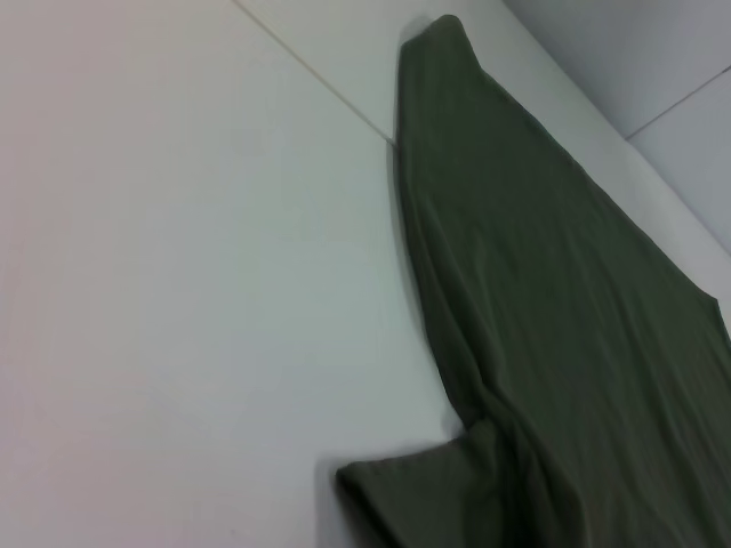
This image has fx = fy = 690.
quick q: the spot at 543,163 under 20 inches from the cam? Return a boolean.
False
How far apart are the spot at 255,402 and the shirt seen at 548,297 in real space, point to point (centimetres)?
That's roughly 27.6 centimetres.
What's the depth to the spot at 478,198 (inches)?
Approximately 17.4 inches.
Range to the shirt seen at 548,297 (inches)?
The camera is 17.4 inches from the shirt seen at 548,297.
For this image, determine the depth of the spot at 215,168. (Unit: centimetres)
I'd say 26.4 centimetres.
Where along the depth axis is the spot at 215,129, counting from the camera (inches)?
Roughly 10.9 inches from the viewpoint.
